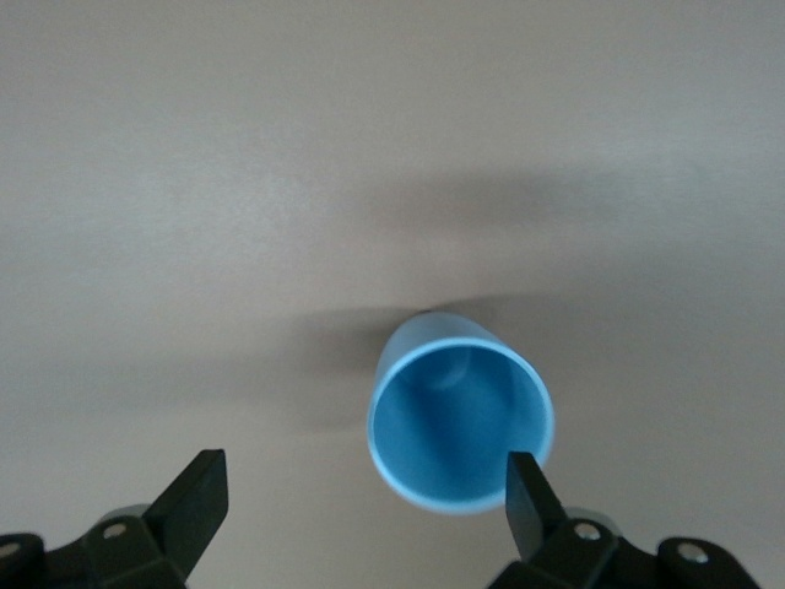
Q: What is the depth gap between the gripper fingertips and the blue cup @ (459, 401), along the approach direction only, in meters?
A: 0.112 meters along the approach axis.
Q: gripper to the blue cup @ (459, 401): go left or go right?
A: Right for the blue cup @ (459, 401).
